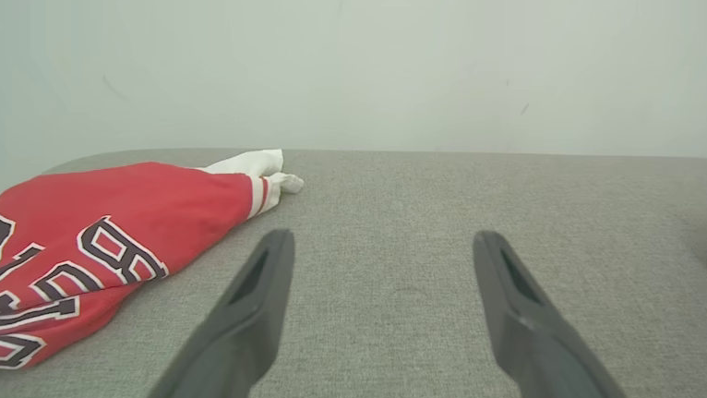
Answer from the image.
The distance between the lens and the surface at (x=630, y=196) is 379 millimetres.
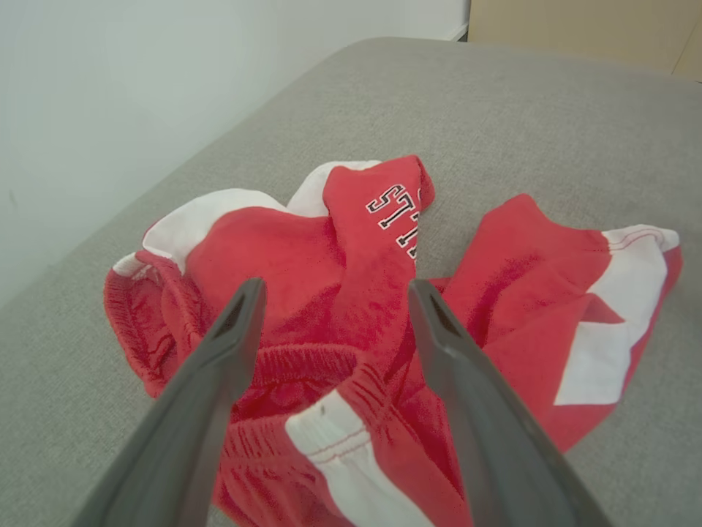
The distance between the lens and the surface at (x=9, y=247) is 377 millimetres.
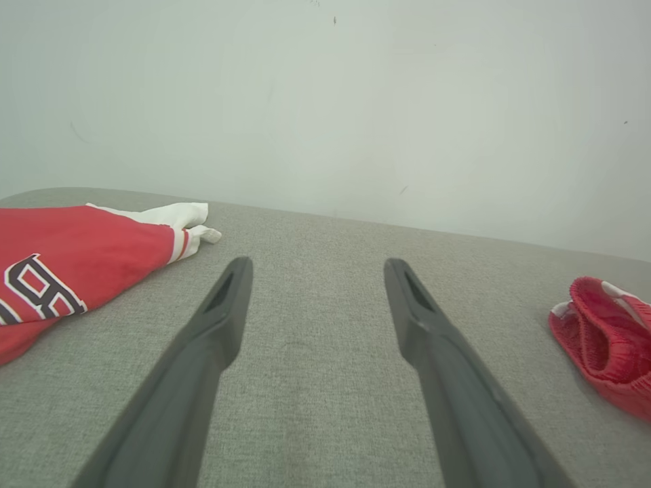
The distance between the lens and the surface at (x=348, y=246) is 374 millimetres.
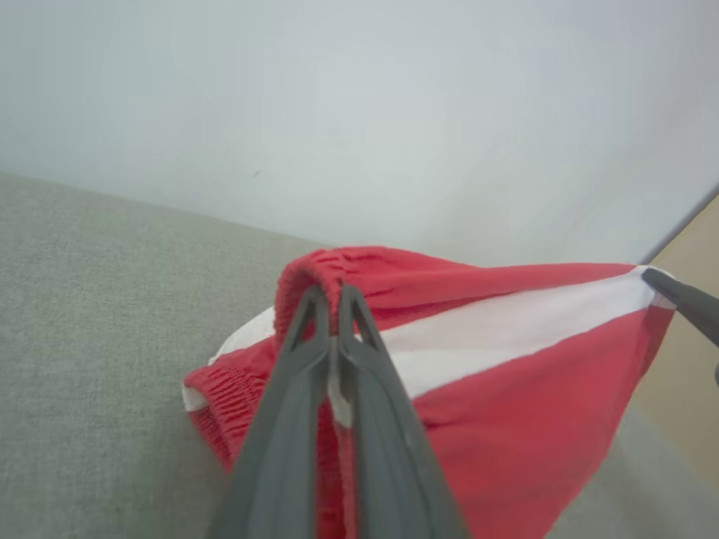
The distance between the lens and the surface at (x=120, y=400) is 150 millimetres.
